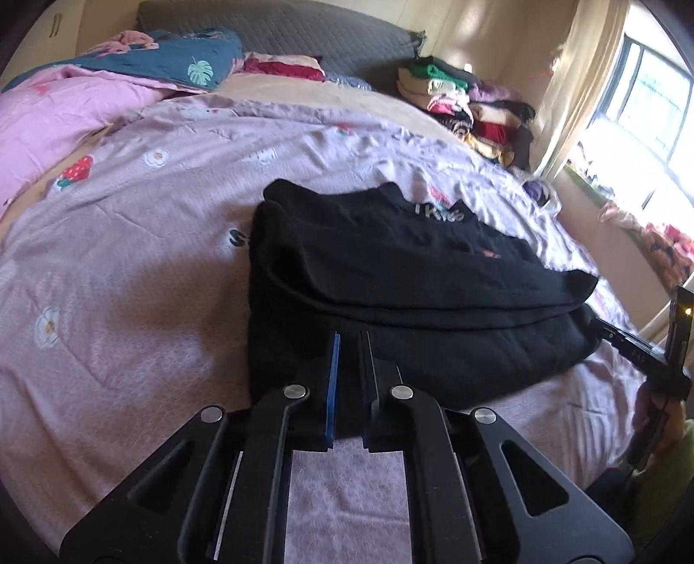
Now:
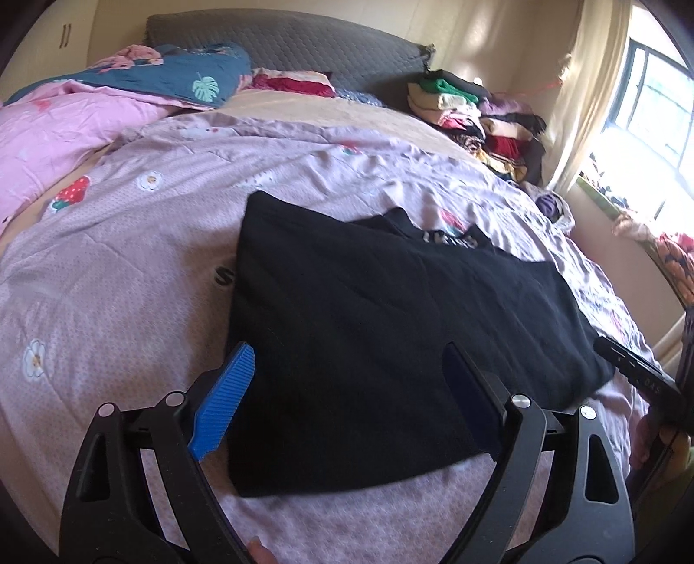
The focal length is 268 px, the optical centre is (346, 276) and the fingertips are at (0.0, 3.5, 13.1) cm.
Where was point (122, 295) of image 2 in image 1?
[140, 257]
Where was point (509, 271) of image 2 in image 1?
[494, 246]
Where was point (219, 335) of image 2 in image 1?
[239, 288]
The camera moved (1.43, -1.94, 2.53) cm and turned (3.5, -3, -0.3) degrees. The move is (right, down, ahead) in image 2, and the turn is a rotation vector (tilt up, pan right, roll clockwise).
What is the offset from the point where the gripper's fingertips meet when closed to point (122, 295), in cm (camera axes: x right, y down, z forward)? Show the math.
In image 1: (140, 257)
Lens distortion: too large to triangulate
Depth by eye ≈ 14.9 cm
Right of the camera ≈ -16.9 cm
Down from the camera ≈ 1.4 cm
Offset = (right, down, depth) - fingertips = (-16.9, 1.4, 14.9) - (0.0, 3.5, 13.1) = (-16.9, -2.1, 1.8) cm
Is that point where the fingertips would close? no
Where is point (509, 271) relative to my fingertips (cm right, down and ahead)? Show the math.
In image 1: (494, 246)
Lens distortion: too large to triangulate
Depth by eye ≈ 27.4 cm
Right of the camera ≈ 19.2 cm
Down from the camera ≈ -0.5 cm
Offset = (right, down, depth) - fingertips = (19.2, -0.5, 27.4) - (0.0, 3.5, 13.1) = (19.2, -4.0, 14.3) cm
Is that point where the fingertips would close? no
